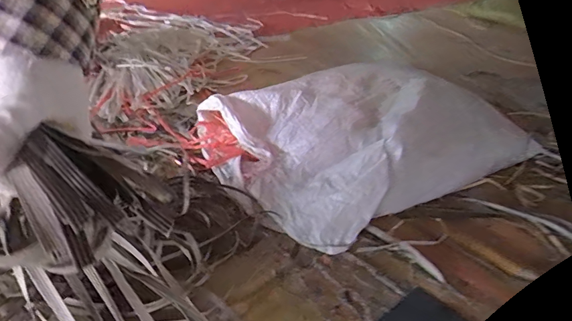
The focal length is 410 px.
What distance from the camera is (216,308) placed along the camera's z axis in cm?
54.7

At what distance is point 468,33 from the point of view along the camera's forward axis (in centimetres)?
218.8

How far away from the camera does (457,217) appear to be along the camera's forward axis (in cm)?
105.6

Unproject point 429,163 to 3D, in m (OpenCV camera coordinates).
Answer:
(0.359, 0.008, 1.033)

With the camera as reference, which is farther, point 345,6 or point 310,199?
point 345,6

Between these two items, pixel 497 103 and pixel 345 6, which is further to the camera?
pixel 345 6

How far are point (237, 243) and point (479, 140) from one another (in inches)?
25.50

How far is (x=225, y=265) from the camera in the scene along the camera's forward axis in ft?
2.711

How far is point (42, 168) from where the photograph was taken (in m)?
0.233

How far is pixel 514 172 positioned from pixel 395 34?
1452mm

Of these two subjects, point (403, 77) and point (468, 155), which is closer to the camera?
point (468, 155)

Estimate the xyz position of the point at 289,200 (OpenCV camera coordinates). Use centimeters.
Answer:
(0.7, 9.4, 97.5)

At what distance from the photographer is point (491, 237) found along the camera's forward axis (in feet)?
3.406

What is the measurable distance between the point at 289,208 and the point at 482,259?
443 mm

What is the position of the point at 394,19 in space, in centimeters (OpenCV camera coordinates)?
(64.2, -84.1, 244.3)

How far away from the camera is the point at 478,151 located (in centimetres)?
102.3

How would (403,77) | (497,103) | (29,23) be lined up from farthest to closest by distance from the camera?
(497,103), (403,77), (29,23)

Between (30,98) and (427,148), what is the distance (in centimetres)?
93.8

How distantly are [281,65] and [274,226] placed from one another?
987 millimetres

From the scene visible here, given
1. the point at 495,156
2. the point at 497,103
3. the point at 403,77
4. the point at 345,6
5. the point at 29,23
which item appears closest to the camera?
the point at 29,23

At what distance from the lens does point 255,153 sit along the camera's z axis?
107.2 cm

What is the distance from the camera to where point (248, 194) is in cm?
99.3

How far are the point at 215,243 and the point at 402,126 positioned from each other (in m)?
0.538
